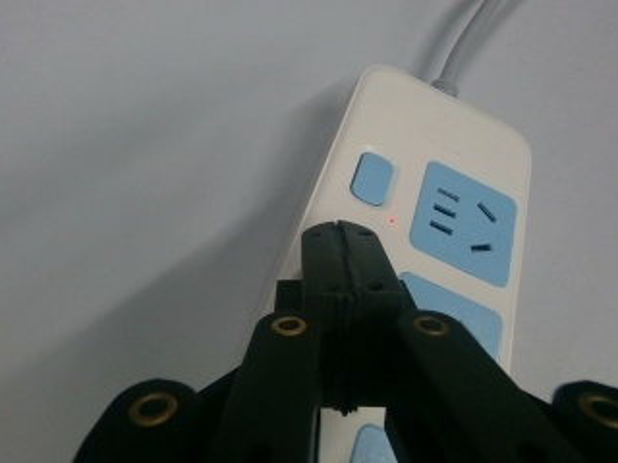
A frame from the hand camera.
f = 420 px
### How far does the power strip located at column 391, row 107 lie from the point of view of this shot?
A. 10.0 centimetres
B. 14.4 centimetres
B.

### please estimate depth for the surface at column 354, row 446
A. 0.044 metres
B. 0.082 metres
B.

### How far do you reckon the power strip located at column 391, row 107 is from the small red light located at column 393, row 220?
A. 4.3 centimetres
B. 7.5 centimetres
A.

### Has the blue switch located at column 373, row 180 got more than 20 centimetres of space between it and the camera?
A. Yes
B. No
B.

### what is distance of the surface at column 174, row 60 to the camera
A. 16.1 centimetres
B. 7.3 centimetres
A.

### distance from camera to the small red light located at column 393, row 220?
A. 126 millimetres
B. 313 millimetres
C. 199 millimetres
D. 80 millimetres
A.

